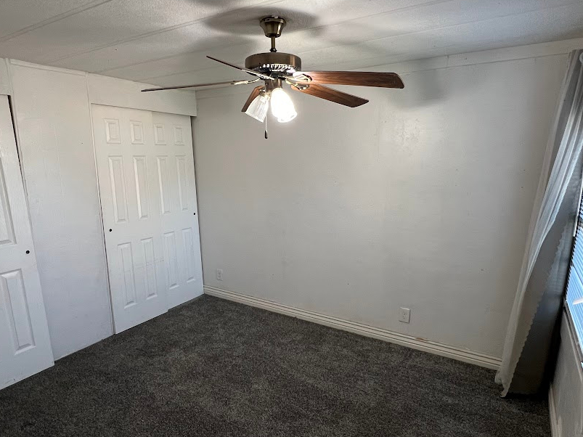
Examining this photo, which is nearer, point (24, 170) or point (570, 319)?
point (570, 319)

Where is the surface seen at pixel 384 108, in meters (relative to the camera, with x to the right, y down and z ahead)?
(0.70, -0.83, 2.76)

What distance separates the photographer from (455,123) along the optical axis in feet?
8.41

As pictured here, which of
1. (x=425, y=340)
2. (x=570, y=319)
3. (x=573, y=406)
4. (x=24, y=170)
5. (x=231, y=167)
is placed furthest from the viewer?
(x=231, y=167)

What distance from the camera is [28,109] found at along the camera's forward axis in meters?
2.36

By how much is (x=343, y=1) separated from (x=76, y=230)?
2481 mm

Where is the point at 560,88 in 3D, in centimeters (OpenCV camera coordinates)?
(152, -74, 214)

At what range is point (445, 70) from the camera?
2.55m

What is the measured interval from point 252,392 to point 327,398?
0.49 meters

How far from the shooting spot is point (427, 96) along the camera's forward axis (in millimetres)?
2627

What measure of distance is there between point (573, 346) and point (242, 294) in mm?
2721

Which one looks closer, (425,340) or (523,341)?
(523,341)

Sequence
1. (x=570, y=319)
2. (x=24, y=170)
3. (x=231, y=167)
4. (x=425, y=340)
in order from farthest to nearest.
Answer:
1. (x=231, y=167)
2. (x=425, y=340)
3. (x=24, y=170)
4. (x=570, y=319)

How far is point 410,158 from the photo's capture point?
2.74 m

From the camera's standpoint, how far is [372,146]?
285 centimetres

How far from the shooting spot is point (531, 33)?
2.05 metres

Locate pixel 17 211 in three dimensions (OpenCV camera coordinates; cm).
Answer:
(-190, -5, 233)

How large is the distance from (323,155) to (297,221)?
65cm

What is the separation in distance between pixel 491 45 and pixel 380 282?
1817 mm

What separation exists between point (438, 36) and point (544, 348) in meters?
1.91

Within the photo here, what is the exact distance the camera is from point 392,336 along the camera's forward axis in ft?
9.85

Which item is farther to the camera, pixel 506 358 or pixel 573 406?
pixel 506 358

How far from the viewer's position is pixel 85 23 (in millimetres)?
1652
